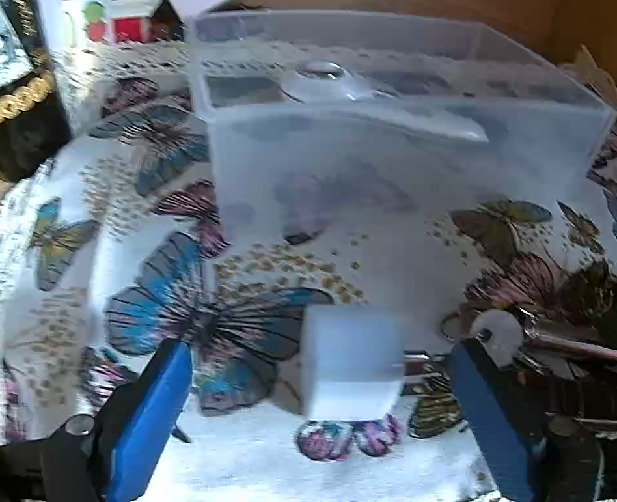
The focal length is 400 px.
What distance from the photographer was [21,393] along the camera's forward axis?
12.2 centimetres

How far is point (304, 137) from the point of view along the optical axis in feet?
0.505

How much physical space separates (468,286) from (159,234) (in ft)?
0.508

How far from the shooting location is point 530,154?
205mm

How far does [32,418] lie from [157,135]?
7.40 inches

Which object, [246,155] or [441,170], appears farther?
[441,170]

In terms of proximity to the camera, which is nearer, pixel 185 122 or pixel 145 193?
pixel 145 193

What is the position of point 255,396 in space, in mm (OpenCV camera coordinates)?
(-20, 54, 141)

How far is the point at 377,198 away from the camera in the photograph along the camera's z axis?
0.652ft

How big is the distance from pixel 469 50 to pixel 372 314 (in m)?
0.300

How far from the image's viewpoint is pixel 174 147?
23.6 cm

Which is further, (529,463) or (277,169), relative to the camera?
(277,169)

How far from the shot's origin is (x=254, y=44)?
11.60 inches

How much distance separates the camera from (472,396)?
0.090 meters

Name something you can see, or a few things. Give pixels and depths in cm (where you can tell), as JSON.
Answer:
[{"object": "butterfly cloth", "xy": [256, 470], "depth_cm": 12.1}, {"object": "clear plastic box", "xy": [386, 118]}, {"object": "white charger cube", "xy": [351, 364], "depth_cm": 11.7}]

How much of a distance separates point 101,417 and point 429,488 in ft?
0.356

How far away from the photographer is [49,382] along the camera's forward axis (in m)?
0.125

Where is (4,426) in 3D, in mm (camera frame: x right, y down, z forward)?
(-121, 71, 113)
